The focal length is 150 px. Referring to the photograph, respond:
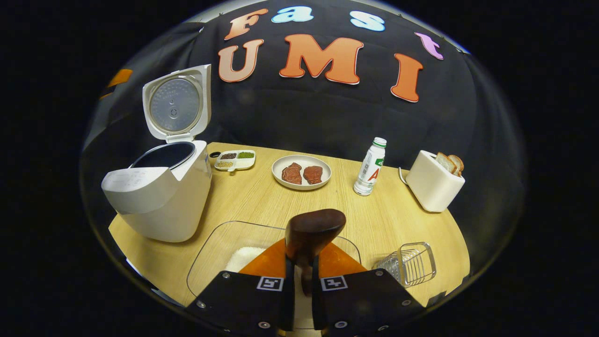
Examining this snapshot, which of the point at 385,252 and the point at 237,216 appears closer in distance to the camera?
the point at 385,252

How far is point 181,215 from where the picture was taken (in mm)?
197

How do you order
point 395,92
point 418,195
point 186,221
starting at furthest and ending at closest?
point 395,92, point 418,195, point 186,221

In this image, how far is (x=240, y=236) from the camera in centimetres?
27.5

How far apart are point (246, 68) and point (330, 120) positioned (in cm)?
52.5

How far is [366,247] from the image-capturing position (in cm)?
26.5

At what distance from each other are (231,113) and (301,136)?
0.416m

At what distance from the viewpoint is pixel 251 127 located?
0.734 m

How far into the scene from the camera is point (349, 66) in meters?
0.487

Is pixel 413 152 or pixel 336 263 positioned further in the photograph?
pixel 413 152

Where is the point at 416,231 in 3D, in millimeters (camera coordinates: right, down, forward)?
(316, 188, 289)

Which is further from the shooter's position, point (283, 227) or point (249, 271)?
point (283, 227)

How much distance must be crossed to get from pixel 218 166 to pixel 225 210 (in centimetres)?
26.0

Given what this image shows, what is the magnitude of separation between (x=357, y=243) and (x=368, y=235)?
41 millimetres

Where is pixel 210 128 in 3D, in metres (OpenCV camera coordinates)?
(-0.555, -0.301, 0.764)

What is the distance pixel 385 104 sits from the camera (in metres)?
0.554

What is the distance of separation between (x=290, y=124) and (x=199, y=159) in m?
0.505

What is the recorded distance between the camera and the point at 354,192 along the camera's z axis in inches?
17.92

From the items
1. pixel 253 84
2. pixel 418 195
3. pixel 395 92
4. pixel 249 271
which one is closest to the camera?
pixel 249 271

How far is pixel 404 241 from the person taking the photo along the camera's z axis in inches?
10.55

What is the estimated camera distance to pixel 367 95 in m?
0.554

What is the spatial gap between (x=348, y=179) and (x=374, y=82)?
51.9cm

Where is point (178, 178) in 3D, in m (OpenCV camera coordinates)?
(-0.220, 0.015, 0.201)
